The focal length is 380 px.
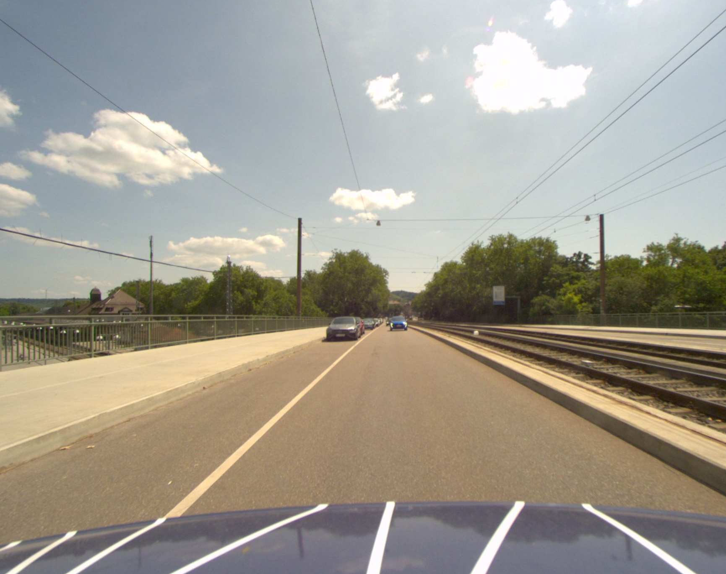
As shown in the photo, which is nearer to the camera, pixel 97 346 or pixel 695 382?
pixel 695 382

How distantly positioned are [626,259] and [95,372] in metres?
60.8

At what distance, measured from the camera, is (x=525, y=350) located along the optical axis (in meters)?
14.2

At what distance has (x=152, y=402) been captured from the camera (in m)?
6.72

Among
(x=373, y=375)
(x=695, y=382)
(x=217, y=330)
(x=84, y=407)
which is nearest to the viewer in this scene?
(x=84, y=407)

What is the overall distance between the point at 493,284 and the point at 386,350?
64031 millimetres

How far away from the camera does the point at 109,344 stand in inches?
476

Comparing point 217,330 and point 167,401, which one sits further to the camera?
point 217,330

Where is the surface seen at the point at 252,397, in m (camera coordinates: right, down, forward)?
(-2.21, 2.27, 7.85)

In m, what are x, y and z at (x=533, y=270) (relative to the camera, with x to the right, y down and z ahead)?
(29.09, -2.82, 62.80)

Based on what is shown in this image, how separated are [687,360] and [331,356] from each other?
11.5 meters

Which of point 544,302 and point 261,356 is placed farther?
point 544,302

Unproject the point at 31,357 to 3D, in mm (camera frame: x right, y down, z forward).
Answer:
(-7807, 1707, 9631)

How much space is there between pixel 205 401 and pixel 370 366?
16.5 feet

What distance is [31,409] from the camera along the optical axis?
628 centimetres

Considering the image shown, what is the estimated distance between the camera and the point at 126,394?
738cm

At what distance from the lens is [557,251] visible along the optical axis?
199 ft

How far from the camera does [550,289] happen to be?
60195 millimetres

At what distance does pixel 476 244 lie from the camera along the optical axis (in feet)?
222

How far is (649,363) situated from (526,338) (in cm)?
955

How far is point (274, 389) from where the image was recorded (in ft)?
28.4

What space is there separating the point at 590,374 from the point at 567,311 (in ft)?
147

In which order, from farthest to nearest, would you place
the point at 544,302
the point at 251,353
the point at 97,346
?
the point at 544,302, the point at 251,353, the point at 97,346
